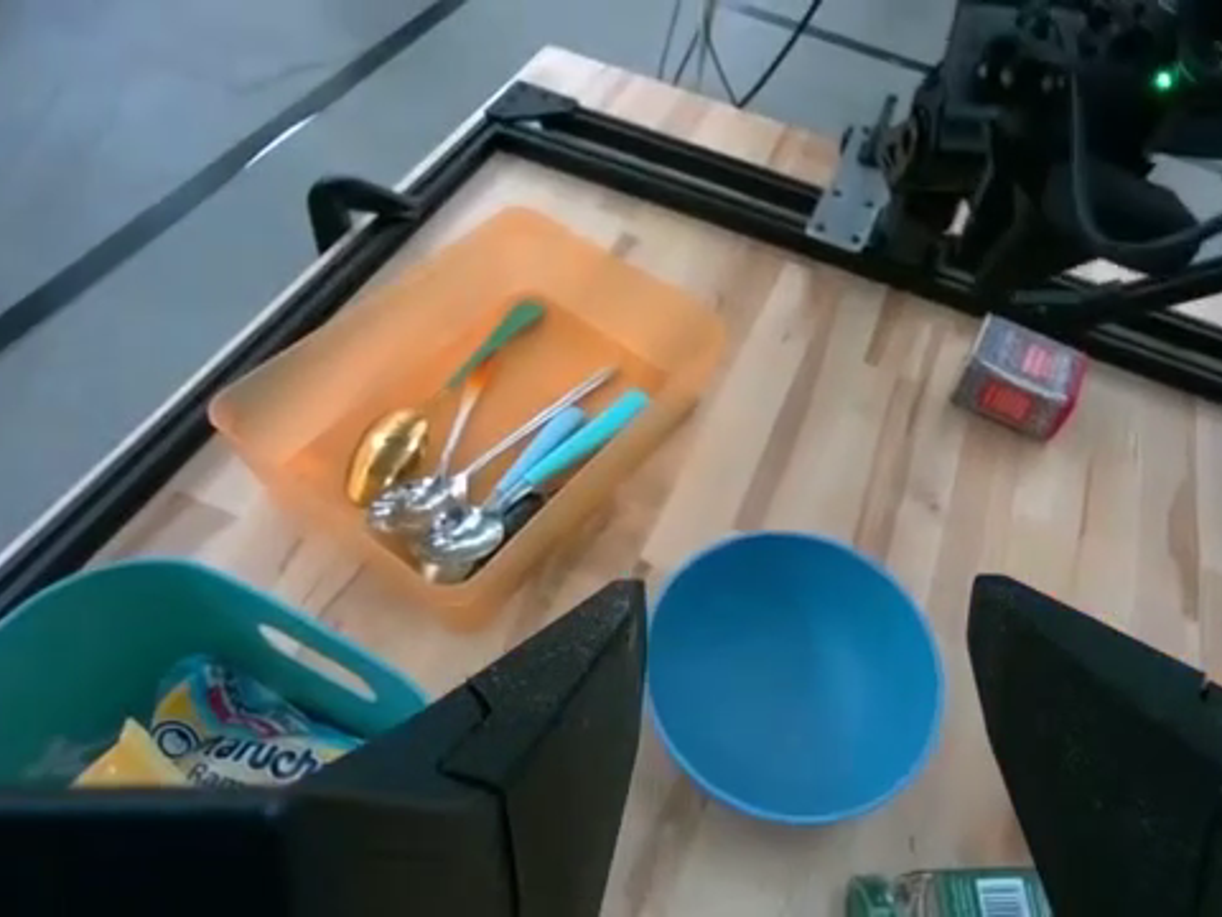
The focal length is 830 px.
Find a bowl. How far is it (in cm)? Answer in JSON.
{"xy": [795, 678], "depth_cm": 46.1}
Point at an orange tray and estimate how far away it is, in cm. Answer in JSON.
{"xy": [365, 368], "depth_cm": 52.9}
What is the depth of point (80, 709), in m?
0.338
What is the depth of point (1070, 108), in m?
0.358
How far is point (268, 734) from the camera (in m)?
0.356
